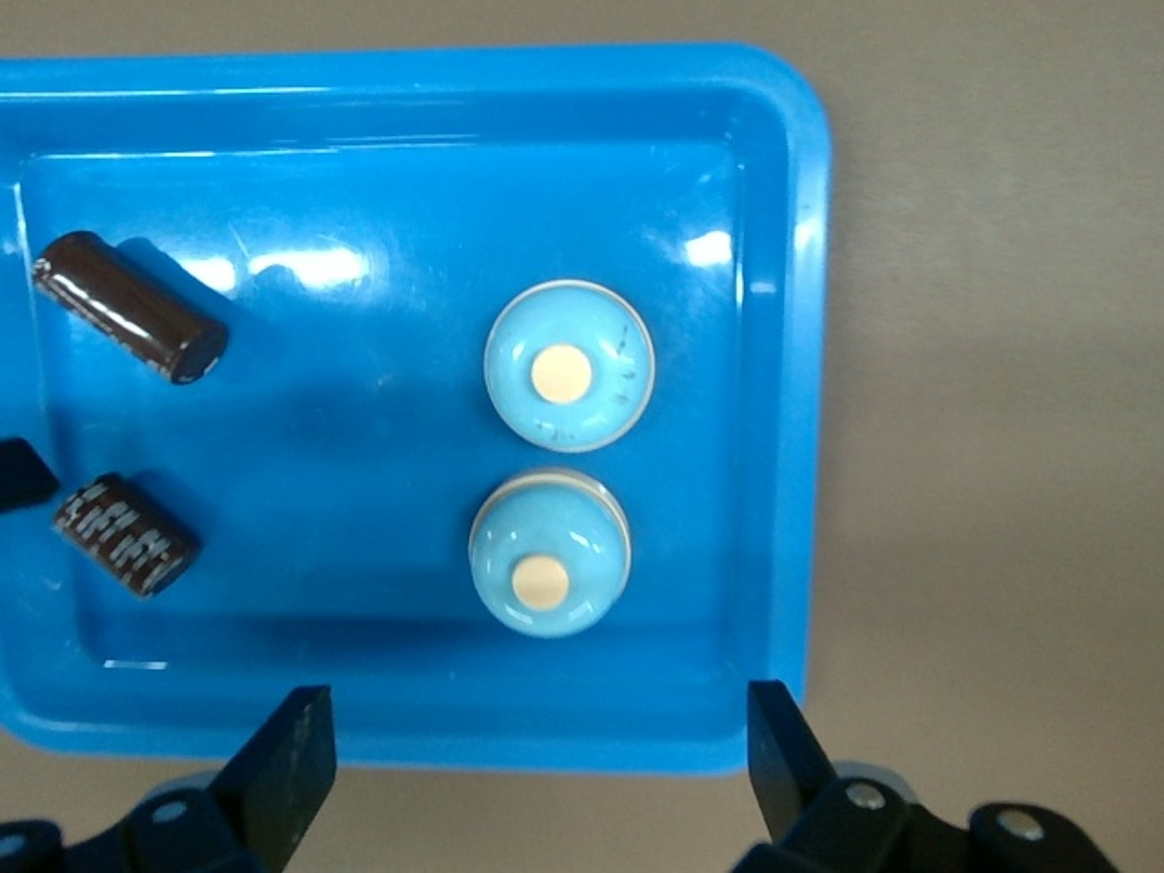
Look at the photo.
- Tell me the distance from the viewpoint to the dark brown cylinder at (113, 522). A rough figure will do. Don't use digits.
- eleven inches
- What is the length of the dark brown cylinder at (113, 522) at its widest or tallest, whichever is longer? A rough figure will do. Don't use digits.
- two inches
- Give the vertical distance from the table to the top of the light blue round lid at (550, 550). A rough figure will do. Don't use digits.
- two inches
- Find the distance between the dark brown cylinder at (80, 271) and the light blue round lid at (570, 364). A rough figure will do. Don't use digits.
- seven inches
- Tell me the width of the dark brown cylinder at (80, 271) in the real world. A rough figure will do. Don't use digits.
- one inch
